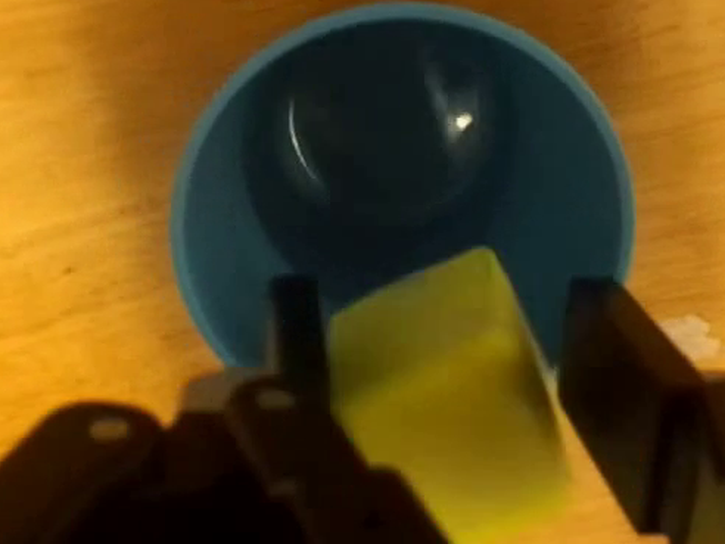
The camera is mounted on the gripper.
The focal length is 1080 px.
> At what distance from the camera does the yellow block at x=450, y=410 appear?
15.5 cm
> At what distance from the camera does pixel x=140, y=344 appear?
29.3 cm
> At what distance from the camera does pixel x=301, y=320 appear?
14.8 cm
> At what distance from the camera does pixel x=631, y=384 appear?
14.5 cm
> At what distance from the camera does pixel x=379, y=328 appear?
16.6 cm
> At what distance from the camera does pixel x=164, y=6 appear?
26.0 cm
